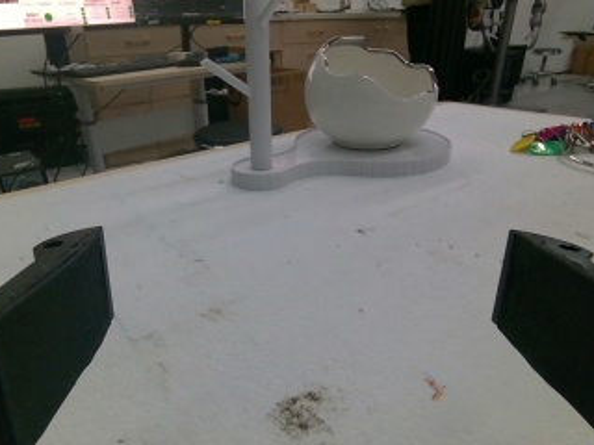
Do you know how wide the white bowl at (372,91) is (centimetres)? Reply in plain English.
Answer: The breadth of the white bowl at (372,91) is about 12.6 centimetres.
